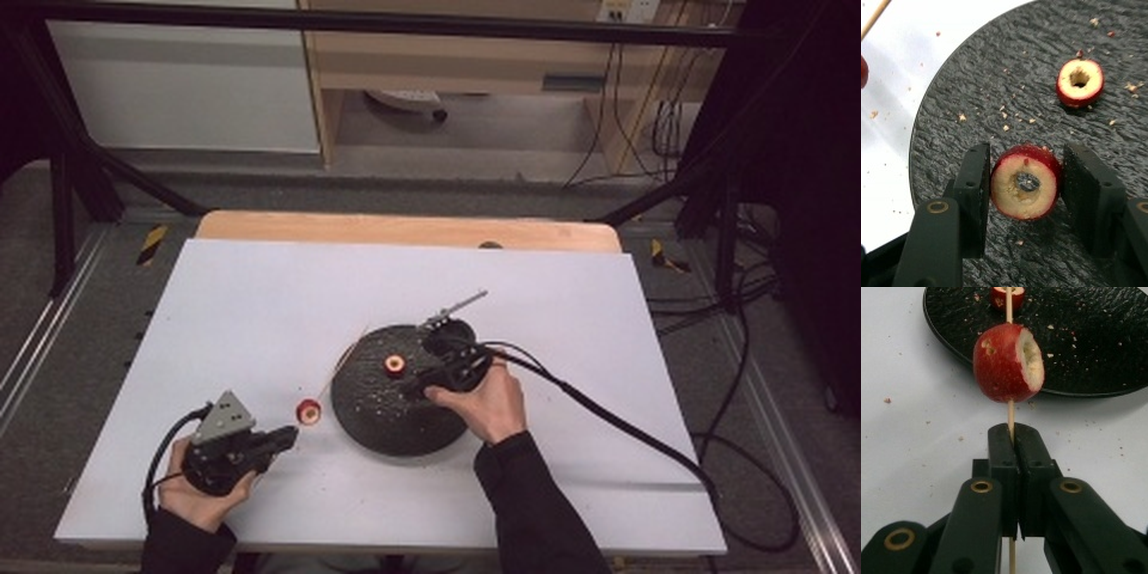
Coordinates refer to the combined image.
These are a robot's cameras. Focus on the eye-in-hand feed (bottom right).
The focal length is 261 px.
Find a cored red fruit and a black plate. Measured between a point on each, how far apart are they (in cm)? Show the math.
Cored red fruit: at (1008, 361), depth ~ 8.1 cm
Black plate: at (1100, 341), depth ~ 21.7 cm
Difference across the image ~ 10.5 cm
Depth difference = 21.7 - 8.1 = 13.6 cm
Straight-line distance = sqrt(difference across the image**2 + depth difference**2) = sqrt(10.5**2 + 13.6**2) = 17.2 cm
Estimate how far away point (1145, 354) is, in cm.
20.1
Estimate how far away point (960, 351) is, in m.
0.173
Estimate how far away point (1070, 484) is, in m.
0.072
